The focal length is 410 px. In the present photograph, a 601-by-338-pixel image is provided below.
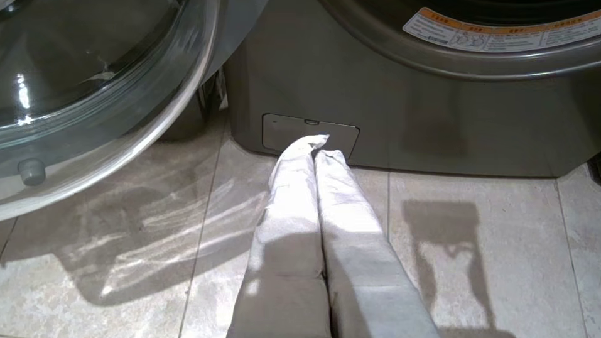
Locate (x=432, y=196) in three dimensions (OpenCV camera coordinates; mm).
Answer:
(249, 53, 790)

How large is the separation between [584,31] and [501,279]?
0.411 meters

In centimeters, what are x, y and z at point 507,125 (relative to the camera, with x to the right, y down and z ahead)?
(32.1, -6.7, 65.6)

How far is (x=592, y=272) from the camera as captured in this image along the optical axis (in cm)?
74.4

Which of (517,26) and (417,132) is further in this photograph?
(417,132)

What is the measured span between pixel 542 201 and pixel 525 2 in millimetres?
440

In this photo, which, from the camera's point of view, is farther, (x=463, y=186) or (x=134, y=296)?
(x=463, y=186)

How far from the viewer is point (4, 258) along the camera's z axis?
25.95 inches

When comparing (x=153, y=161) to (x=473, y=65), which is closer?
(x=473, y=65)

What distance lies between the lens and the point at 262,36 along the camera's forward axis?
527mm

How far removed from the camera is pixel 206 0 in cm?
35.0

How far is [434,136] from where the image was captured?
26.97 inches

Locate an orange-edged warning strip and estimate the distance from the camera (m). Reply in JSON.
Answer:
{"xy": [503, 31], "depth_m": 0.534}

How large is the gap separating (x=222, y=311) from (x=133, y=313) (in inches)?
5.70

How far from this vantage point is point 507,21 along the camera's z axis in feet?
1.716

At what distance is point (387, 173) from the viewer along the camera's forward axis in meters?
0.805

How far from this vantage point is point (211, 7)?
1.159ft

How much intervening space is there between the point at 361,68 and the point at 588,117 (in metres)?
0.363
